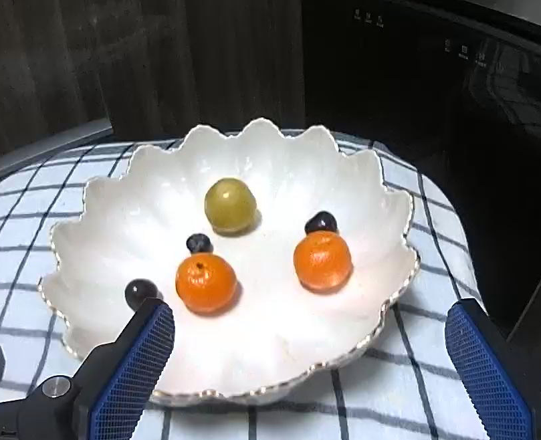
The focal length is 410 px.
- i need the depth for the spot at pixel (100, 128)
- 72.6cm
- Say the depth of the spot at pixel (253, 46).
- 77.9cm
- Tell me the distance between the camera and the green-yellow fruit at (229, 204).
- 36.4cm
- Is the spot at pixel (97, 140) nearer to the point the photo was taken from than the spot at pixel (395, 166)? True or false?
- false
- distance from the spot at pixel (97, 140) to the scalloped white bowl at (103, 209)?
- 43.8cm
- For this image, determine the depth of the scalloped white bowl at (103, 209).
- 36.4cm
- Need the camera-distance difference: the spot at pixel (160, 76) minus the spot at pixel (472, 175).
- 20.5cm
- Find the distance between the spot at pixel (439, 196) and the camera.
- 41.0cm
